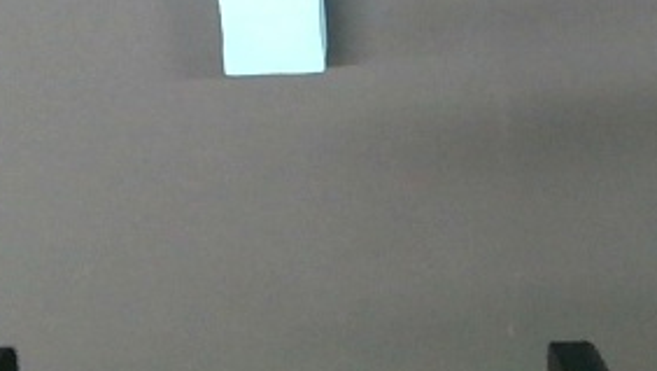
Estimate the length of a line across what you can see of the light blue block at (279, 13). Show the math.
Physical span ≈ 5.9 cm
Edges: (223, 16), (323, 12)
Span in the image = sqrt((323 - 223)^2 + (16 - 12)^2) = 100 px
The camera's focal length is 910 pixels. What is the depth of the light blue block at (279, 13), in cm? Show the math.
Depth = focal length * physical span / span in the image = 910 * 5.9 / 100 = 53.7 cm
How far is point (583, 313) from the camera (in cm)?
64.3
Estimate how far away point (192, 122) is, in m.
0.61
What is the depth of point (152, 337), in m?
0.66
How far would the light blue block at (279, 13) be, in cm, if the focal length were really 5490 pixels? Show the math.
Depth = focal length * physical span / span in the image = 5490 * 5.9 / 100 = 323.9 cm
